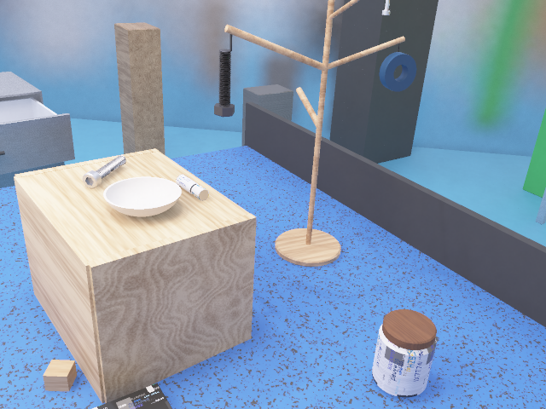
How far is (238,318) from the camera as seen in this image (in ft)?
2.69

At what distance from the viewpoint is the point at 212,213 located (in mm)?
764

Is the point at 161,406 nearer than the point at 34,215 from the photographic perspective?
Yes

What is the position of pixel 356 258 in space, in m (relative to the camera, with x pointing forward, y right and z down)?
(1.089, 0.170, 0.111)

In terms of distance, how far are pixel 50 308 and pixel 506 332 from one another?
29.41 inches

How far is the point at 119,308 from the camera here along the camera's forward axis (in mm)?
675

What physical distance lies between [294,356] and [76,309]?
32.5 centimetres

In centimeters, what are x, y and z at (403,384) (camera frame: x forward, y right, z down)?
(74.1, 18.1, 25.2)

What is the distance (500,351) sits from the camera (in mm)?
855

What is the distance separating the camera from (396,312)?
76.8 cm

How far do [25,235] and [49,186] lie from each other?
0.12m

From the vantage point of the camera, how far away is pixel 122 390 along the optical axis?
0.73 meters

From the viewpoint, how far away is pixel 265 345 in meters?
0.84

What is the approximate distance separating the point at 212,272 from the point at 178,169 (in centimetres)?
22.6

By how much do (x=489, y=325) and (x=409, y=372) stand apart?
263mm

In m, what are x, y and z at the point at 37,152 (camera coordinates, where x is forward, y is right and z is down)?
(1.651, -0.708, -0.156)

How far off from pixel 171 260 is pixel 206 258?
55 mm

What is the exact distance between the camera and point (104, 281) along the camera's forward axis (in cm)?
64.6

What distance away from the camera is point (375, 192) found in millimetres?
1204
